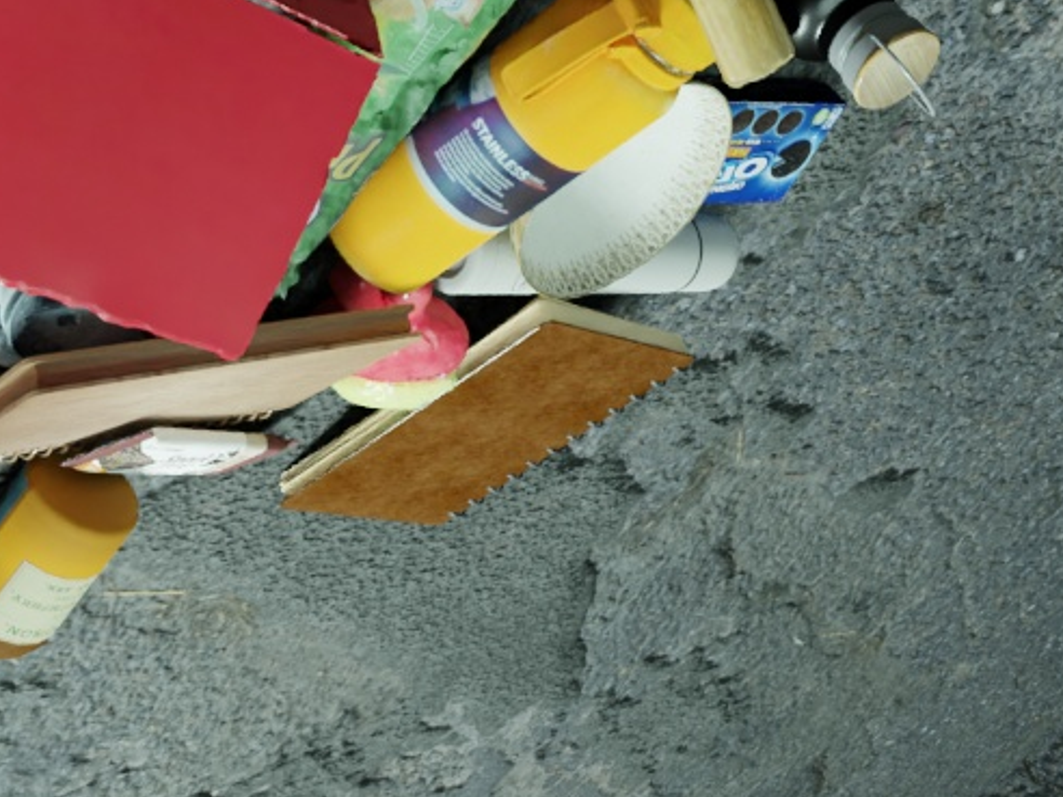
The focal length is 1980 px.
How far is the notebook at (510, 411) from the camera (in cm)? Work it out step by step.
Opposite edges: (282, 501), (689, 354)
Real size parallel to the image plane ≈ 26.7 cm
Size in pixels = √((689 − 282)² + (501 − 354)²) = 433 px
Depth = focal length × real size ÷ size in pixels = 1980 × 26.7 ÷ 433 = 122.1 cm
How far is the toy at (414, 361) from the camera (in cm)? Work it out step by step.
Opposite edges: (348, 268), (349, 404)
Real size parallel to the image plane ≈ 7.5 cm
Size in pixels = √((349 − 348)² + (404 − 268)²) = 136 px
Depth = focal length × real size ÷ size in pixels = 1980 × 7.5 ÷ 136 = 109.2 cm
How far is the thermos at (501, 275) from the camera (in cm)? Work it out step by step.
Opposite edges: (439, 281), (742, 252)
Real size parallel to the image plane ≈ 17.8 cm
Size in pixels = √((742 − 439)² + (281 − 252)²) = 304 px
Depth = focal length × real size ÷ size in pixels = 1980 × 17.8 ÷ 304 = 115.9 cm
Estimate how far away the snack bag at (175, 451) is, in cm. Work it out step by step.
Opposite edges: (83, 451), (279, 451)
Real size parallel to the image plane ≈ 10.8 cm
Size in pixels = 279 − 83 = 196 px
Depth = focal length × real size ÷ size in pixels = 1980 × 10.8 ÷ 196 = 109.1 cm
